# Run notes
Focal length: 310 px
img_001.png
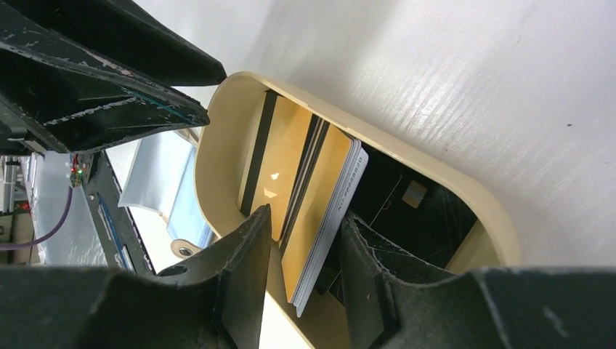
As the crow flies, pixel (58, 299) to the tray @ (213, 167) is 7.6 inches.
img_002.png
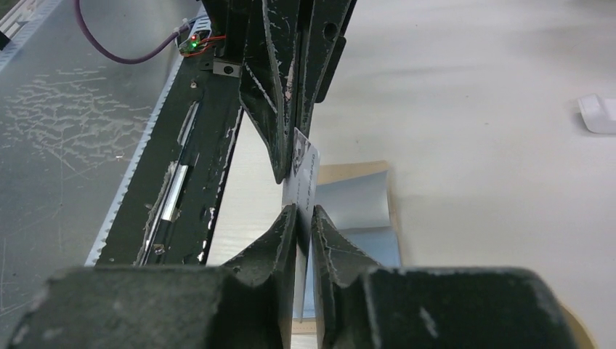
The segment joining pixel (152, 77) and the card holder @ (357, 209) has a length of 14.5 inches.
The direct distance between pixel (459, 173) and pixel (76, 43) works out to 25.5 inches.
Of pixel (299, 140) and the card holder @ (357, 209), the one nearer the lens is pixel (299, 140).
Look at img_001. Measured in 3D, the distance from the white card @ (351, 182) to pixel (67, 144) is 6.2 inches.
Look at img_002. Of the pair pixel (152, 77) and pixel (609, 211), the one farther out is pixel (152, 77).
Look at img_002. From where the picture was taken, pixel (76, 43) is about 21.6 inches away.
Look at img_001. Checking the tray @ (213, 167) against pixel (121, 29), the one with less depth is pixel (121, 29).
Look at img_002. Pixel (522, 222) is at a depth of 10.8 inches.
